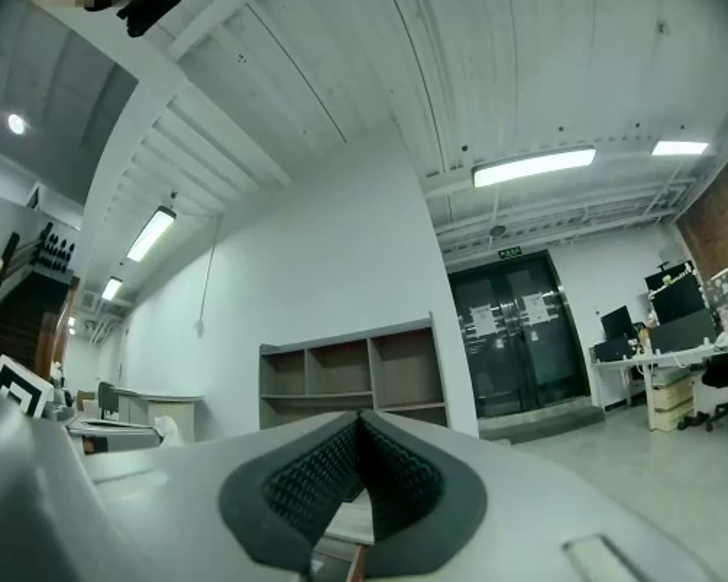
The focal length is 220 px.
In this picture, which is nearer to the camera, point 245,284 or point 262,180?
point 245,284

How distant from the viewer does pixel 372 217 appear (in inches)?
47.41

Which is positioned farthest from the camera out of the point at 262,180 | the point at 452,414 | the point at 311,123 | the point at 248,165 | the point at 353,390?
the point at 262,180

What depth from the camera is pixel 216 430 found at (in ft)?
3.81

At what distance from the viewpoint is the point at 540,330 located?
2.73m

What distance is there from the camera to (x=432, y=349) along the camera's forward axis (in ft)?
2.74

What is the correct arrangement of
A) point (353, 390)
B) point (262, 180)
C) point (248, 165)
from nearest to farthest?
point (353, 390), point (248, 165), point (262, 180)

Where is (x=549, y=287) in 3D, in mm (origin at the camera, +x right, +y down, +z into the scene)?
(2898, -103, 2840)

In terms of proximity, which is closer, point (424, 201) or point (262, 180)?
point (424, 201)

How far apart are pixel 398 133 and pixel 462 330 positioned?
285.5 cm

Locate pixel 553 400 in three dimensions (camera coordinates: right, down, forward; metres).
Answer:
(2.736, 1.519, 2.327)

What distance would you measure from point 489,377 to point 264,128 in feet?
12.88

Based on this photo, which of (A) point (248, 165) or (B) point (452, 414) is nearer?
(B) point (452, 414)

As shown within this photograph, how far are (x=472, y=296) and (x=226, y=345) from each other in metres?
3.38

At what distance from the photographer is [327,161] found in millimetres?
1593

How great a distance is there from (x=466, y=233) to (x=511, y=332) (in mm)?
1660

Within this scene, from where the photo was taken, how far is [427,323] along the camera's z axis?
77.3 centimetres

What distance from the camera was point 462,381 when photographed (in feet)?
2.47

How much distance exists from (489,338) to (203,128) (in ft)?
13.53

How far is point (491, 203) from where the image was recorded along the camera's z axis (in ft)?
7.52

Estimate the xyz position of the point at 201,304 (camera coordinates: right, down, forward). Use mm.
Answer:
(-1449, 103, 1696)

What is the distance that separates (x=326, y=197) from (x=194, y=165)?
133.4cm

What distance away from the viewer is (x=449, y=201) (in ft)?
7.49
